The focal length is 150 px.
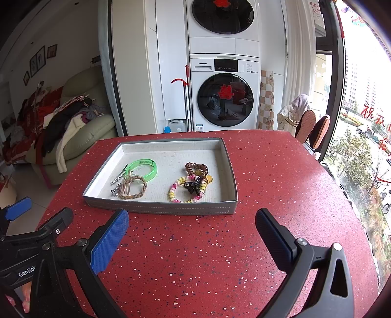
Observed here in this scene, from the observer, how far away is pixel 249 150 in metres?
0.399

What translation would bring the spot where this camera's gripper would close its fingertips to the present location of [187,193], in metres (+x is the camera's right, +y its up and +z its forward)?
(-0.008, -0.013, 0.152)

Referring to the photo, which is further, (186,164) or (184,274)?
(186,164)

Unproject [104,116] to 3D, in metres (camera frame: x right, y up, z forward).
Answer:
(-0.688, 0.402, 1.004)

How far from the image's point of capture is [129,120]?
3.508ft

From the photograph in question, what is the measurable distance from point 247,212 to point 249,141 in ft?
0.866

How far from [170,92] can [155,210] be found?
1226 millimetres

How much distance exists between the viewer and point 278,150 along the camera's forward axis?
1.273 feet

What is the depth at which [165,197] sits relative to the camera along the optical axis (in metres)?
0.276

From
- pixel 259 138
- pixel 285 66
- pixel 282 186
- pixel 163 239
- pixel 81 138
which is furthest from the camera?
pixel 285 66

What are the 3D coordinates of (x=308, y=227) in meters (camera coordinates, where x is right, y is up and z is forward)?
(0.209, -0.108, 0.192)

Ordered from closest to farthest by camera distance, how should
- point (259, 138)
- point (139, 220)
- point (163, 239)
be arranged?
point (163, 239) < point (139, 220) < point (259, 138)

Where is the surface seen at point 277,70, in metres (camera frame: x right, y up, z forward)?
(0.841, 0.953, 1.064)

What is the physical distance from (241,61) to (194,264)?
52.09 inches

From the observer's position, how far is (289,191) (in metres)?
0.267

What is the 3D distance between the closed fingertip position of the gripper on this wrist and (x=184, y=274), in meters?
0.114

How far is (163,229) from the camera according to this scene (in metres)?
0.226

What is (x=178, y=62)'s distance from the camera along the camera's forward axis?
103.4 cm

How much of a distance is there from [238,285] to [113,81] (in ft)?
4.125

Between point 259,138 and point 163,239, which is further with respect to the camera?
point 259,138

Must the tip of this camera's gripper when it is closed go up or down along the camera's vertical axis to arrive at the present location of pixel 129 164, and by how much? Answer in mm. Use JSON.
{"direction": "up", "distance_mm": 42}

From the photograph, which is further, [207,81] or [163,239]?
[207,81]

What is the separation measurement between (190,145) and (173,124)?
1059 millimetres

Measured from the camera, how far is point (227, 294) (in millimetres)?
137

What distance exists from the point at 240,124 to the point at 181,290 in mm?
1375

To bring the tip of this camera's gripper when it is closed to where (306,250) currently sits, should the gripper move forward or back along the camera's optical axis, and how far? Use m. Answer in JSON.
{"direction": "back", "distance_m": 0.077}

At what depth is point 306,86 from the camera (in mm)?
758
